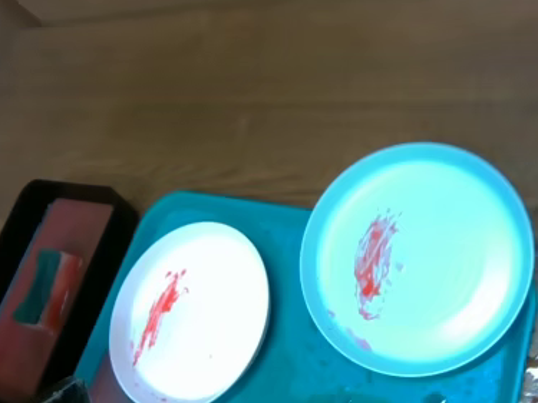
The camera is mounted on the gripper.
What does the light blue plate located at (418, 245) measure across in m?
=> Maybe 0.185 m.
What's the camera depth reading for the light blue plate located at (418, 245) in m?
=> About 0.384 m.
